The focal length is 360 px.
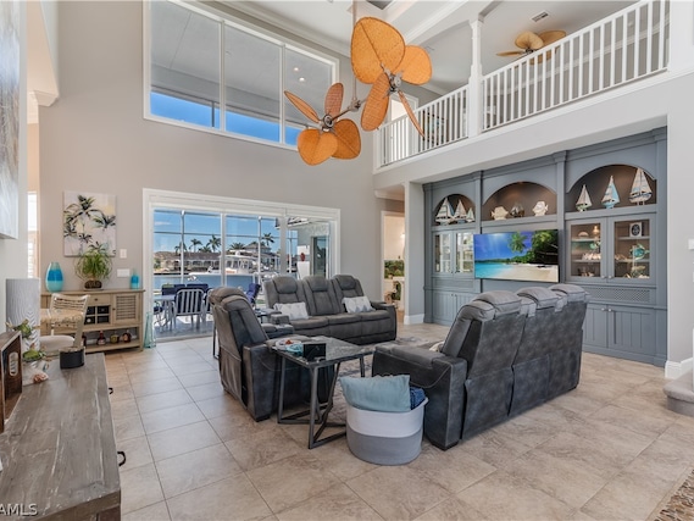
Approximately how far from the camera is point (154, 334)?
575 cm

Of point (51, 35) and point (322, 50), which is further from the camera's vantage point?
point (322, 50)

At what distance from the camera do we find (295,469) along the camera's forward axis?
91.1 inches

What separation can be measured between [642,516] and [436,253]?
6109mm

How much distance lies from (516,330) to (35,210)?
21.4 ft

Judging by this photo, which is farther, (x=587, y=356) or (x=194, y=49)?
(x=194, y=49)

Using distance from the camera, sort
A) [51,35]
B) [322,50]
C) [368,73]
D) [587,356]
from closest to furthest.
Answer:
1. [368,73]
2. [51,35]
3. [587,356]
4. [322,50]

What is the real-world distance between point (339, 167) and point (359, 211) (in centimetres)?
106

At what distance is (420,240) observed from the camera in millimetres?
7795

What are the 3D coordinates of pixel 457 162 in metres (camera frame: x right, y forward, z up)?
(1.94, 6.38, 1.71)

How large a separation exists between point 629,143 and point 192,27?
7023mm

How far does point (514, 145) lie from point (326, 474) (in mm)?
5255

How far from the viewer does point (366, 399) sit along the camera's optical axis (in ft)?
7.83

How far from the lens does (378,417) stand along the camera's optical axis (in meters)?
2.34

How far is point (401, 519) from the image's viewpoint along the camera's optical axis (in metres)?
1.88

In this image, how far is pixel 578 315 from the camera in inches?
136

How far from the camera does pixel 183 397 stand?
353 cm

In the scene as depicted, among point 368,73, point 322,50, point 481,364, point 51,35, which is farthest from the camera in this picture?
point 322,50

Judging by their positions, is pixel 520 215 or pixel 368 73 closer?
pixel 368 73

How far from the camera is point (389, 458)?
2.35m

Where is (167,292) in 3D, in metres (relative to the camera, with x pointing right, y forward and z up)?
(-2.96, 5.92, -0.52)

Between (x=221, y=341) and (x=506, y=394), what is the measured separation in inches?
104

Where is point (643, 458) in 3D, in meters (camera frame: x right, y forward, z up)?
(2.02, 2.50, -1.34)
